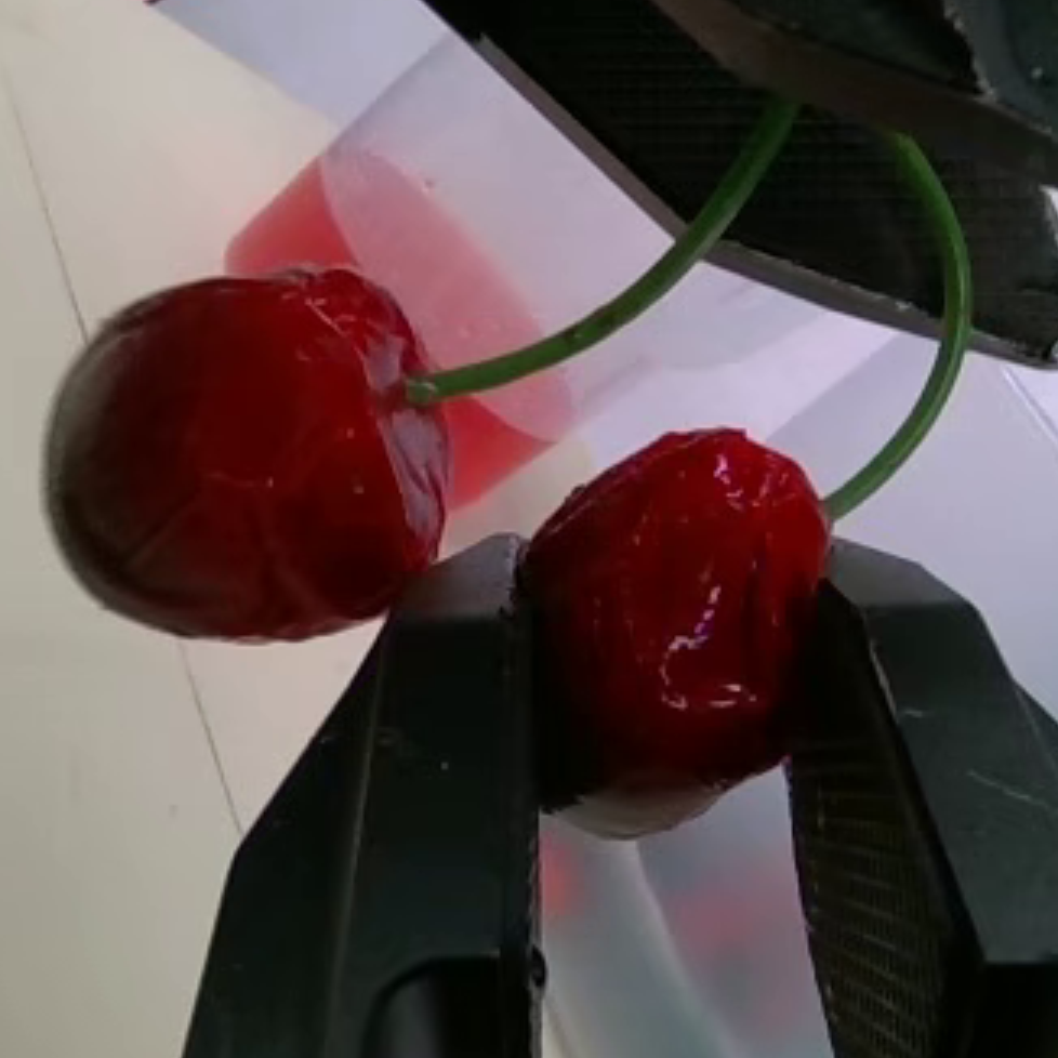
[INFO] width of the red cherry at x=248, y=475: 2.8 cm
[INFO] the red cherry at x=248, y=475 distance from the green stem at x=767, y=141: 4.5 cm
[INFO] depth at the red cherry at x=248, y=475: 8.4 cm
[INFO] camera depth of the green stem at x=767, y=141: 9.4 cm
